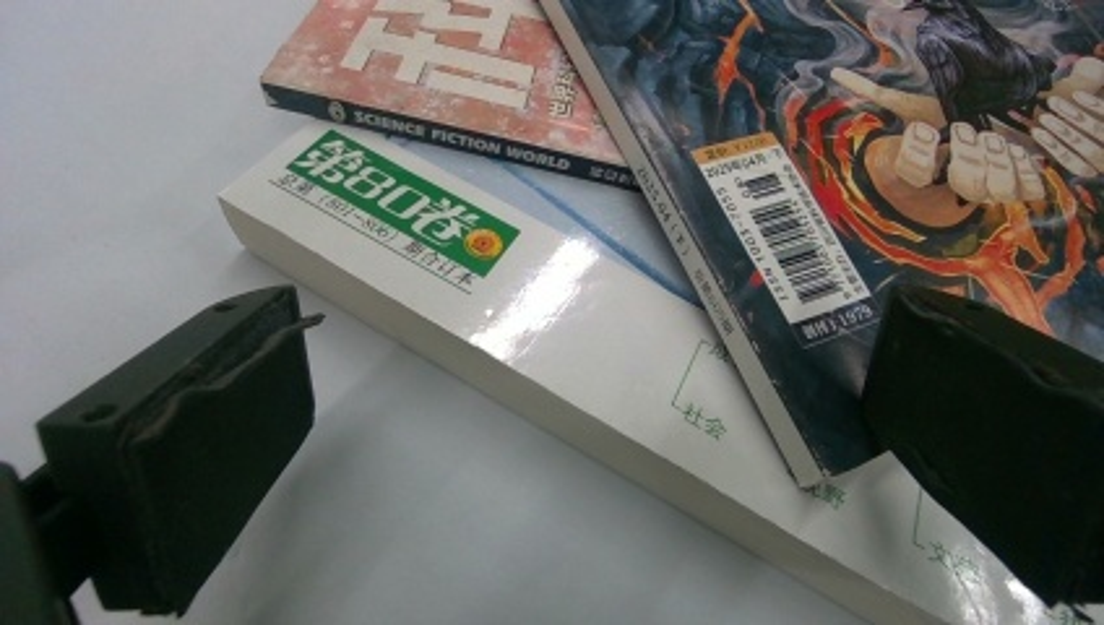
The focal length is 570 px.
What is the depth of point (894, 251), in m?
0.11
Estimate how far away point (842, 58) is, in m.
0.14
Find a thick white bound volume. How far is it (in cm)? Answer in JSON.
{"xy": [548, 324], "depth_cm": 10.4}
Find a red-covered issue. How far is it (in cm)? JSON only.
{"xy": [443, 66], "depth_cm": 12.7}
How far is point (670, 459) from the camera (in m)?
0.09
